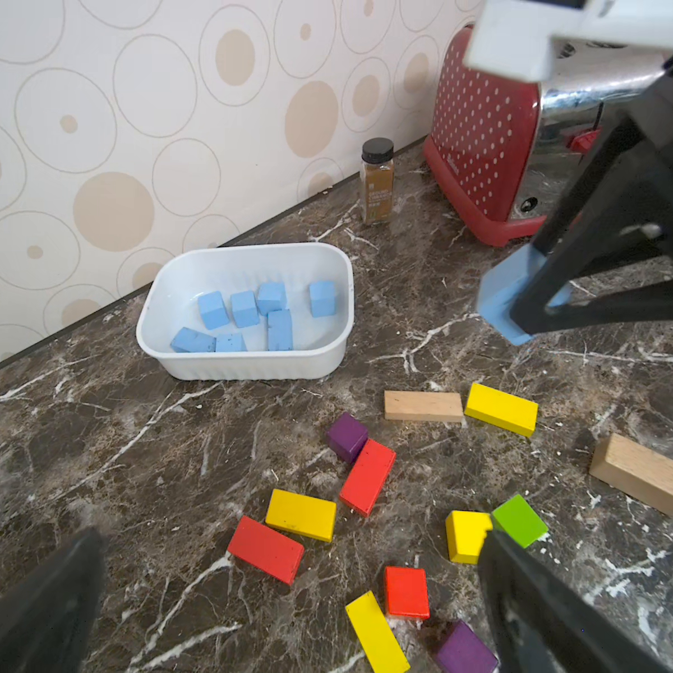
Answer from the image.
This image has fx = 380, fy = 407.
Q: If a person looks straight into the lens, is the yellow brick @ x=495, y=408 on their left side relative to the red block @ x=259, y=545?
A: yes
Q: Turn this picture upside down. Is the red block @ x=259, y=545 then on the left or right of the yellow brick @ x=495, y=408?
A: right
